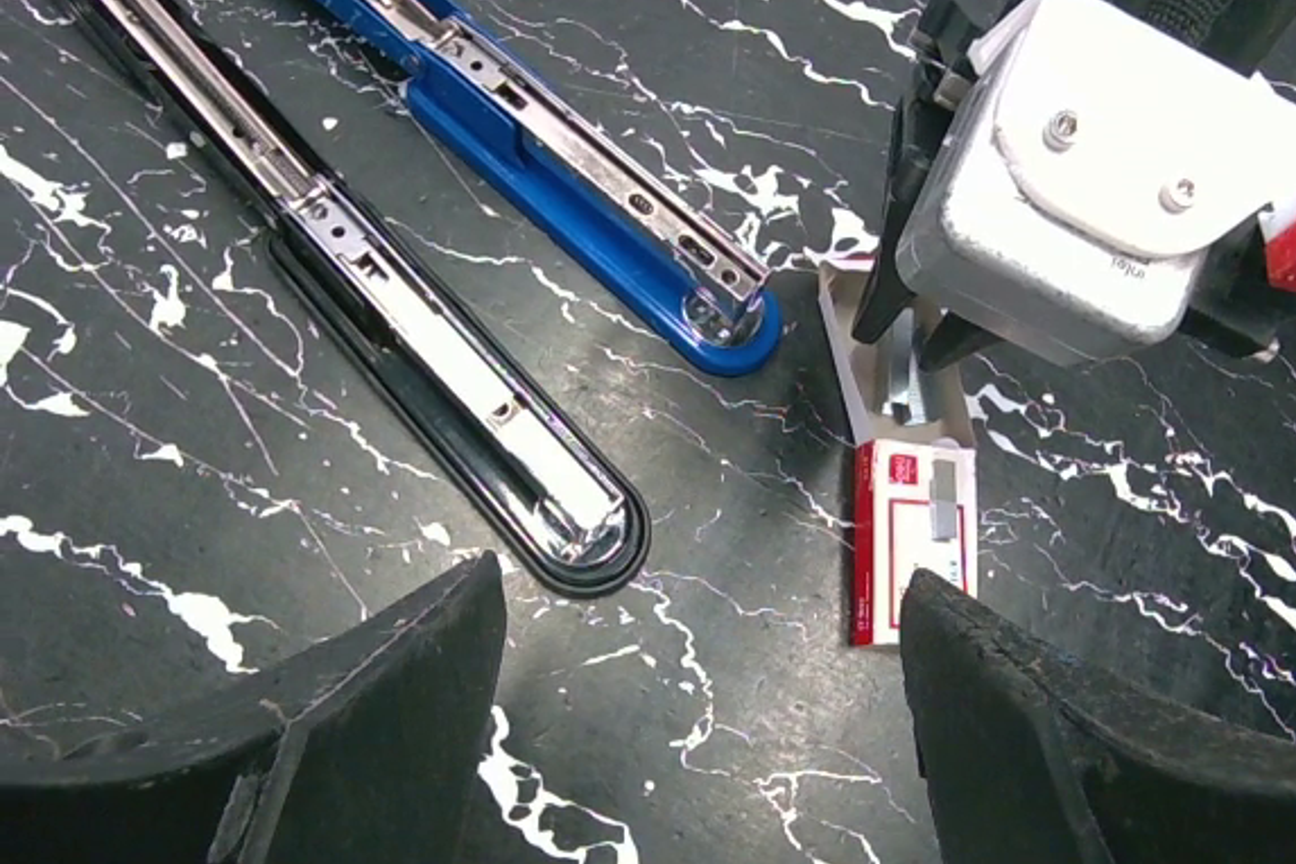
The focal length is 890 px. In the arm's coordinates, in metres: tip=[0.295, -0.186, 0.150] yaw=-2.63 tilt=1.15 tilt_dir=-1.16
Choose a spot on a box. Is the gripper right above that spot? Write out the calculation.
Box: at (912, 471)
Where the gripper would land: (609, 650)
Gap right in the picture ≈ 0.097 m
Gap up in the picture ≈ 0.058 m
Picture right, in the arm's axes = (cos(yaw), sin(yaw)) = (cos(-2.63), sin(-2.63)) = (-0.872, -0.490)
Picture up, in the arm's axes = (-sin(yaw), cos(yaw)) = (0.490, -0.872)
Move = gap right * picture right + gap up * picture up = 0.097 * (-0.872, -0.490) + 0.058 * (0.490, -0.872) = (-0.056, -0.098) m
New position = tip + move = (0.295, -0.186) + (-0.056, -0.098) = (0.239, -0.284) m
Distance to move = sqrt((-0.056)^2 + (-0.098)^2) = 0.113 m
Lined up (within 0.02 m)? 0.113 >= 0.02, so no
